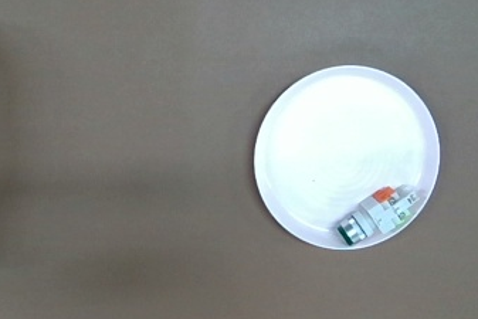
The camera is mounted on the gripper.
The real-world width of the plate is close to 18.9 cm.
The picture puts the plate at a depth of 56.4 cm.
